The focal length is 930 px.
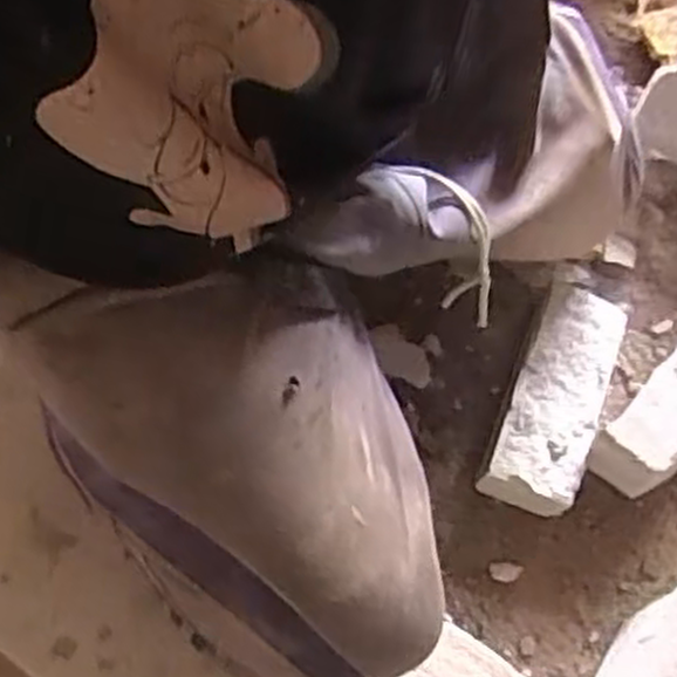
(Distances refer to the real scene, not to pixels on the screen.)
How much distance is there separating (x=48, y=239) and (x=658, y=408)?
52.8cm

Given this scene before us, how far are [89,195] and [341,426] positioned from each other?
0.596 feet

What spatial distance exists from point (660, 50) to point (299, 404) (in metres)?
0.631

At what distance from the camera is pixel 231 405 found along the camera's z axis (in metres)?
0.476

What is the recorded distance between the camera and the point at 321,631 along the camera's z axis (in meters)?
0.459

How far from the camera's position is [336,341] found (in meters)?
0.520

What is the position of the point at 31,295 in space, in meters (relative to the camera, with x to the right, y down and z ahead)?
(-0.149, -0.020, 0.447)

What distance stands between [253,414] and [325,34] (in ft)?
0.666

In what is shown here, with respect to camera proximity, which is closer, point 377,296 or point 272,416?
point 272,416

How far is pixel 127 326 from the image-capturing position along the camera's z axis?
470 mm

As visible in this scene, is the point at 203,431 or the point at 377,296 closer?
the point at 203,431

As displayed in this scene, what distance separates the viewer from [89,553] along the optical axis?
0.592m

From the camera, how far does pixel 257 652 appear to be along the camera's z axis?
48.8cm

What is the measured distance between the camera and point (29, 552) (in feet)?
1.934

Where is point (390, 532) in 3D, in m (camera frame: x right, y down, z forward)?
(0.027, 0.104, 0.492)

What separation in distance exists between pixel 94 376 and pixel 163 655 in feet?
0.693

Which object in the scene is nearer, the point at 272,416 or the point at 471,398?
the point at 272,416

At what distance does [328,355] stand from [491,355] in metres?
0.341

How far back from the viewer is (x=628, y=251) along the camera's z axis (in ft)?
2.836

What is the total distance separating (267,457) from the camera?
0.474m

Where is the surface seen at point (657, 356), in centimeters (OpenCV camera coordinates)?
(27.2, 2.0, 84.2)
